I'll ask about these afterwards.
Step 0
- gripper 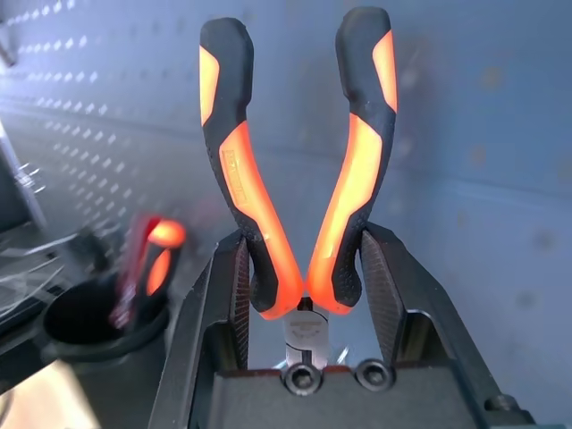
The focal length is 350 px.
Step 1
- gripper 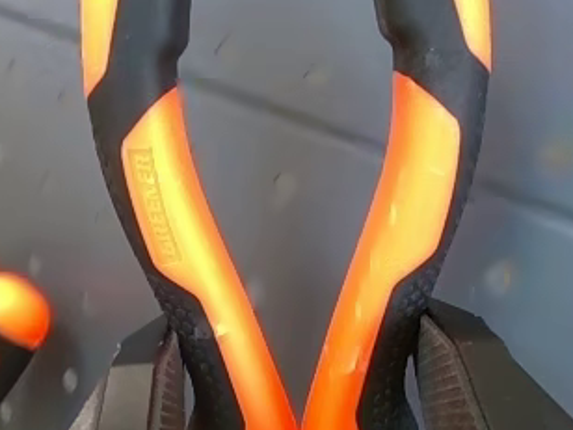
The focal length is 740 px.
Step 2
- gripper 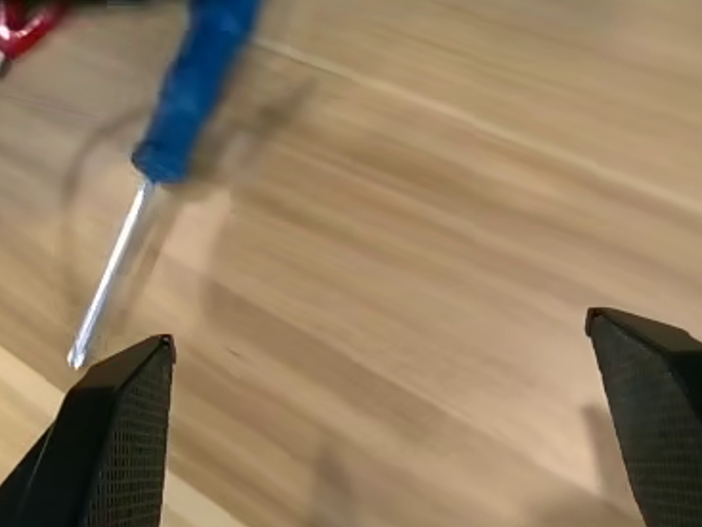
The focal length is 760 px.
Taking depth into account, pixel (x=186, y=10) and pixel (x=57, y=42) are 56 millimeters apart.
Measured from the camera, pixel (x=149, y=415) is 114 millimeters away.
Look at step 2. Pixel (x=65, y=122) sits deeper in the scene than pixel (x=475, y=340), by 75 millimeters.
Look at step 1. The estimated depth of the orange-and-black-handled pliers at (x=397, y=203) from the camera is 104 millimeters.
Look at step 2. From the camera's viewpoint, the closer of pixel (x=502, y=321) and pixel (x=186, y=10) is pixel (x=502, y=321).
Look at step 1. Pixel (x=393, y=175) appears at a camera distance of 105 millimeters.
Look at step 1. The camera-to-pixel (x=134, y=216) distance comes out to 103 millimeters.
